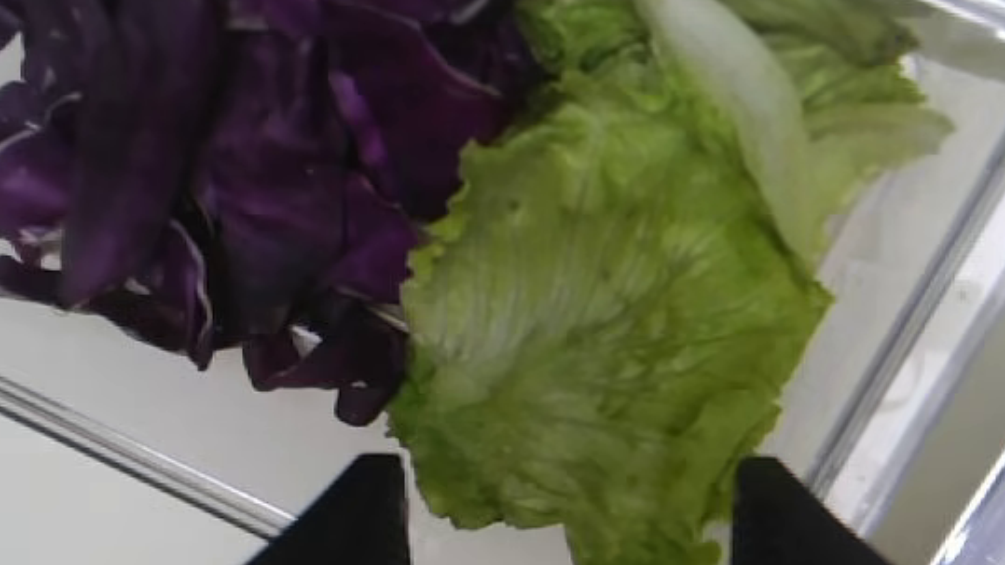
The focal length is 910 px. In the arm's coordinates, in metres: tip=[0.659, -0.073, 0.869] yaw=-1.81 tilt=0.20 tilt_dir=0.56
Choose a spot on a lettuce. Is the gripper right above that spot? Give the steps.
Lettuce: at (605, 306)
Spot straight below the gripper: (614, 372)
Error right in the picture: about -0.003 m
Error up in the picture: about 0.013 m
Picture right, in the arm's axes = (cos(yaw), sin(yaw)) = (cos(-1.81), sin(-1.81)) = (-0.237, -0.972)
Picture up, in the arm's axes = (-sin(yaw), cos(yaw)) = (0.972, -0.237)
Move = error right * picture right + error up * picture up = -0.003 * (-0.237, -0.972) + 0.013 * (0.972, -0.237) = (0.013, 0.000) m
Goal = tip + move = (0.659, -0.073) + (0.013, 0.000) = (0.672, -0.073) m
Length of the move = sqrt(0.013^2 + 0.000^2) = 0.013 m
Lined up (within 0.02 m)? 0.013 < 0.02, so yes
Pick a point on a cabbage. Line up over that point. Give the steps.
Cabbage: at (215, 101)
Spot straight below the gripper: (614, 372)
Error right in the picture: about -0.079 m
Error up in the picture: about 0.051 m
Picture right, in the arm's axes = (cos(yaw), sin(yaw)) = (cos(-1.81), sin(-1.81)) = (-0.237, -0.972)
Picture up, in the arm's axes = (-sin(yaw), cos(yaw)) = (0.972, -0.237)
Move = error right * picture right + error up * picture up = -0.079 * (-0.237, -0.972) + 0.051 * (0.972, -0.237) = (0.068, 0.065) m
Goal = tip + move = (0.659, -0.073) + (0.068, 0.065) = (0.727, -0.008) m
Length of the move = sqrt(0.068^2 + 0.065^2) = 0.094 m
Lined up before the move (within 0.02 m)? 0.094 >= 0.02, so no
